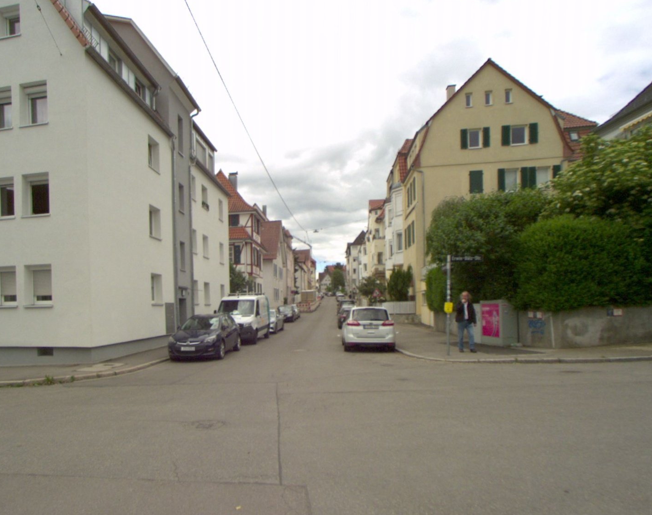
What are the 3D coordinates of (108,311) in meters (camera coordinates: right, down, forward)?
(-7.02, 1.68, 12.43)

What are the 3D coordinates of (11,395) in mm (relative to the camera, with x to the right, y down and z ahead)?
(-7189, 3094, 8240)

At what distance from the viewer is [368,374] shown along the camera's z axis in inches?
393

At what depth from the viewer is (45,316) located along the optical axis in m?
11.5

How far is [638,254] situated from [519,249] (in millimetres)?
2652

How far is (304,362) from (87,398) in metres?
6.30

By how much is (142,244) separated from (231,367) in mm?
6596

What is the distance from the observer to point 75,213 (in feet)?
38.7

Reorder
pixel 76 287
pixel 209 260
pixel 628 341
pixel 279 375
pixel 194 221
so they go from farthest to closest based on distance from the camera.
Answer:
1. pixel 209 260
2. pixel 194 221
3. pixel 628 341
4. pixel 76 287
5. pixel 279 375

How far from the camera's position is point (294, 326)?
3055 cm

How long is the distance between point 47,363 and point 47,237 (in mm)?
3851

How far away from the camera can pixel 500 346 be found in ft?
45.9

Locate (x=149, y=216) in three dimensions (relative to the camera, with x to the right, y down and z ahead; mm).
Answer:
(-7079, -1623, 16037)

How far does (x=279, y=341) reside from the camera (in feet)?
66.7

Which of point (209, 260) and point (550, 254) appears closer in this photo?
point (550, 254)

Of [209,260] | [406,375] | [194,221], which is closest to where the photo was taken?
[406,375]

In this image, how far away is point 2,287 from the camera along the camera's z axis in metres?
12.1

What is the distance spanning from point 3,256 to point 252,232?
82.7 feet

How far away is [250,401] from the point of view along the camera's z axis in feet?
24.1

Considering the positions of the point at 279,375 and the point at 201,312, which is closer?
the point at 279,375

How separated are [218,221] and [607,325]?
66.5ft

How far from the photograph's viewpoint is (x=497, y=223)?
48.0 feet
